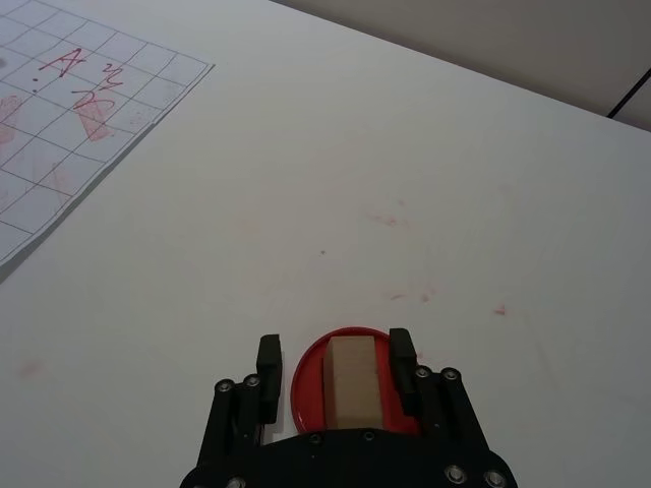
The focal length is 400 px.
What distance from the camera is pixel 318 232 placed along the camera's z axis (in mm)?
244

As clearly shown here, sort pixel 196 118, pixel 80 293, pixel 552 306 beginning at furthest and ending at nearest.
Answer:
pixel 196 118 → pixel 552 306 → pixel 80 293

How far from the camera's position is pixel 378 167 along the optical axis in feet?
0.91

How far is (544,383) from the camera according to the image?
21.4 centimetres

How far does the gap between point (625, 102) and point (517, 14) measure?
4.75 inches

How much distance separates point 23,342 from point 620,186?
1.280 ft

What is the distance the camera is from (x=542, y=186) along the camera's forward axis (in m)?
0.29

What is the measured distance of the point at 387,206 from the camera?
0.854ft

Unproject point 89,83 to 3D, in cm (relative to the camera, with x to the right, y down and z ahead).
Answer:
(-16.9, -11.4, 28.0)

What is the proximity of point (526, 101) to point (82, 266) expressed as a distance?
1.133 ft

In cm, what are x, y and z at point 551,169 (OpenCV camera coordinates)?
(16.7, -5.6, 29.6)

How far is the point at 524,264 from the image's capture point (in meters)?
0.25

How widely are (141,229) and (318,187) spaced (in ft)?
0.36

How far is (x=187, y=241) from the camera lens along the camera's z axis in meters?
0.23

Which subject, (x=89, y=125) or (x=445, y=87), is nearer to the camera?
(x=89, y=125)

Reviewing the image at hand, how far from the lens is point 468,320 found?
0.745 ft

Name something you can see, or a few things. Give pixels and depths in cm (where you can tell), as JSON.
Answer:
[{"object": "paper", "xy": [61, 133], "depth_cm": 25.7}, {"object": "stamp", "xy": [351, 390]}]

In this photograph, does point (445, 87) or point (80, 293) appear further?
point (445, 87)
